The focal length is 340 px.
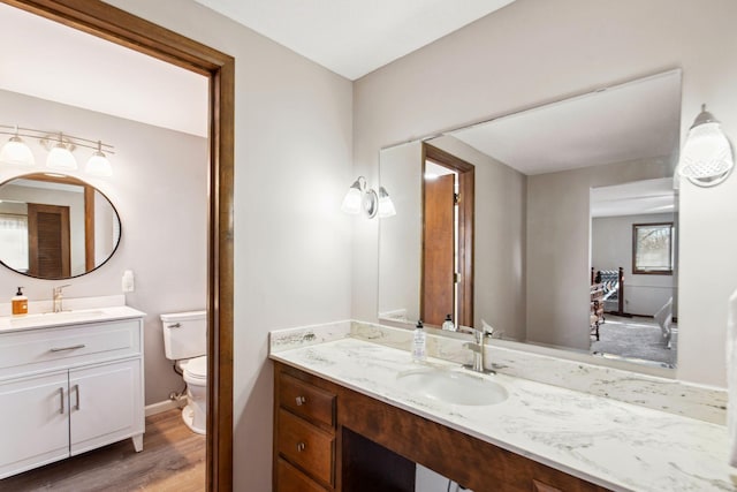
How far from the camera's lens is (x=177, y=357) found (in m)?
2.79

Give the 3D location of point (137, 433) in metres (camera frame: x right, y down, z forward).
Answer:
(-1.54, 1.25, 2.29)

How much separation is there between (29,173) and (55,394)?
1.51m

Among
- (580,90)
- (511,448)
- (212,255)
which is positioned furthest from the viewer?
(212,255)

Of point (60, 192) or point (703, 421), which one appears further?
point (60, 192)

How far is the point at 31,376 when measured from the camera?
6.37 feet

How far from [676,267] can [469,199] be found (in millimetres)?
790

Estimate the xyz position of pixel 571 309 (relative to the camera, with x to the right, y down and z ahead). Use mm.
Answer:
(802, 250, 1355)

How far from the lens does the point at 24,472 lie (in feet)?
6.82

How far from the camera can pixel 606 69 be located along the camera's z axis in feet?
4.00

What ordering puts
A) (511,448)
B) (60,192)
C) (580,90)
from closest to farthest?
(511,448) → (580,90) → (60,192)

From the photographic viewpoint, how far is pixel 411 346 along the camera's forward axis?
1.74 meters

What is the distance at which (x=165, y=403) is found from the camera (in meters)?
2.87

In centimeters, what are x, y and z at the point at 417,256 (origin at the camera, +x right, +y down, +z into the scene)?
(26, 6, 184)

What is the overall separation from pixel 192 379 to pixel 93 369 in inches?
23.2

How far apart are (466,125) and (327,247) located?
0.97m

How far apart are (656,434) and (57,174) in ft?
11.6

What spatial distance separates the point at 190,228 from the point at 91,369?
1.32 metres

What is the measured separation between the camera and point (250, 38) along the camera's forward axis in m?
1.65

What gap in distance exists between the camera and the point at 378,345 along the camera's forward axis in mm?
1905

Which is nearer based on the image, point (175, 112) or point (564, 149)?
point (564, 149)

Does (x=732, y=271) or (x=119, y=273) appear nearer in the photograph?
(x=732, y=271)

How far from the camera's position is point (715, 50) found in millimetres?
1032
